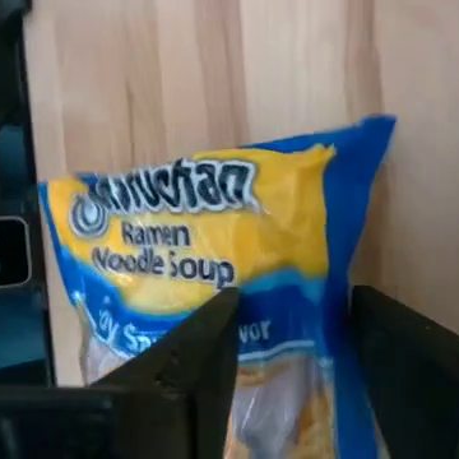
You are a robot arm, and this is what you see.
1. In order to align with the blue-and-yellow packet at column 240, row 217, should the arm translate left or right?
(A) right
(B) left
B
